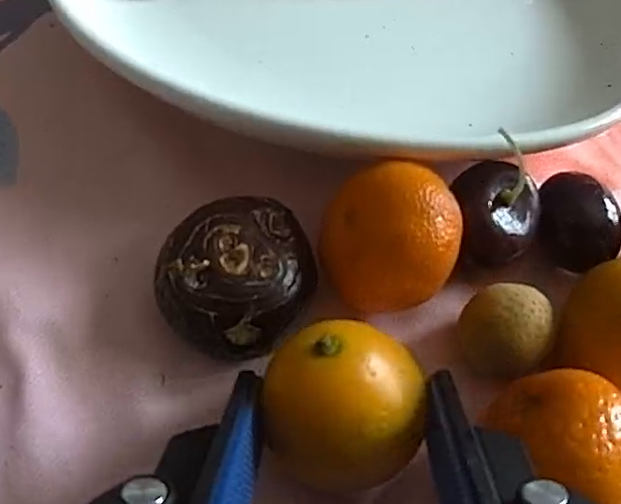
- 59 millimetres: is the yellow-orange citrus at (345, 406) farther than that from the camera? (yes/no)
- Yes.
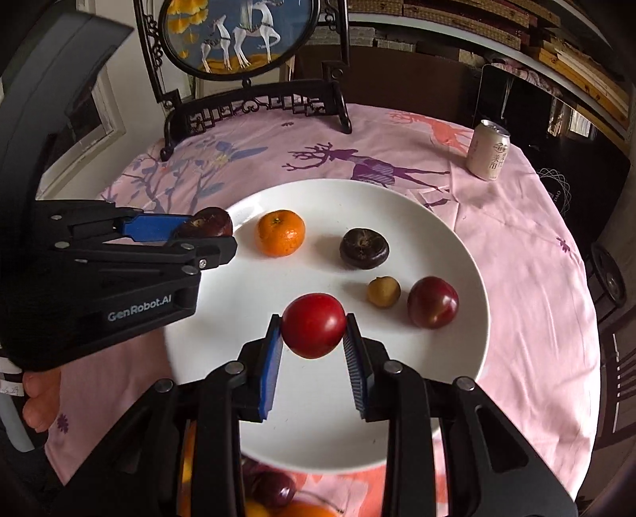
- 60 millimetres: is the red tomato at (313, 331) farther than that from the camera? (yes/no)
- Yes.
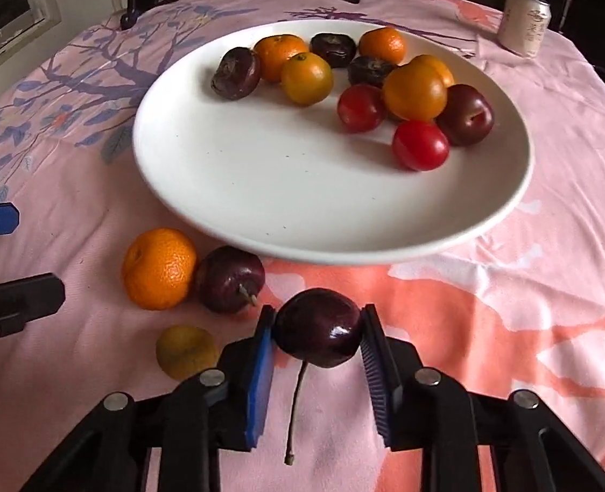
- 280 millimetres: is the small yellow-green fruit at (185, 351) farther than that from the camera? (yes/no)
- No.
